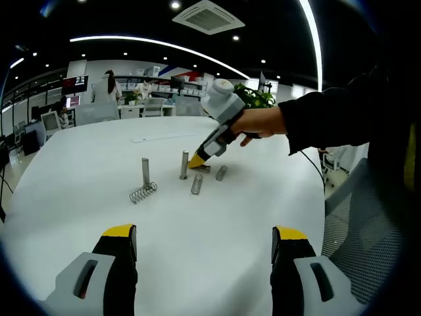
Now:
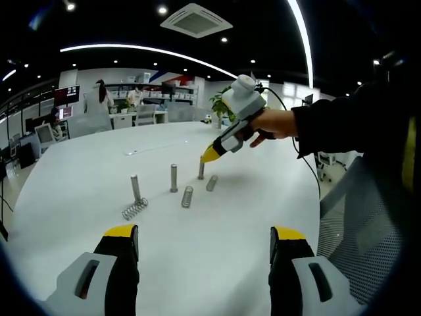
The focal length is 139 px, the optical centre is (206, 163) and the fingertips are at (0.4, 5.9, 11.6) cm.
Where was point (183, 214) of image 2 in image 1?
[191, 201]
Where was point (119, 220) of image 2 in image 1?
[125, 205]
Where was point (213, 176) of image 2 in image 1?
[223, 167]
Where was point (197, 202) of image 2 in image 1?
[206, 190]
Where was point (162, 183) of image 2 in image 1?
[171, 169]
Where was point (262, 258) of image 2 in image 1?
[262, 255]
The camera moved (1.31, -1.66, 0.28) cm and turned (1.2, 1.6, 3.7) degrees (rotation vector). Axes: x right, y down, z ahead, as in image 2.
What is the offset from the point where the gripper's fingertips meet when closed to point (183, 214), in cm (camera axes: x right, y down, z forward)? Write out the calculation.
Same point in image 1: (191, 201)
Lens distortion: too large to triangulate
Depth by eye ~ 22.1 cm
Right of the camera ~ -4.0 cm
Down from the camera ~ 8.5 cm
From the fingertips = (right, down, depth) - fingertips = (-4.0, 8.5, 22.1) - (0.4, 5.9, 11.6) = (-4.4, 2.6, 10.5) cm
Between the fingers? no
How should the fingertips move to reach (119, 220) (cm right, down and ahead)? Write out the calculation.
Same point in image 1: (125, 205)
Lens distortion: too large to triangulate
Depth by eye ~ 17.8 cm
Right of the camera ~ -14.1 cm
Down from the camera ~ 9.2 cm
From the fingertips = (right, down, depth) - fingertips = (-14.1, 9.2, 17.8) - (0.4, 5.9, 11.6) = (-14.5, 3.3, 6.2) cm
Between the fingers? no
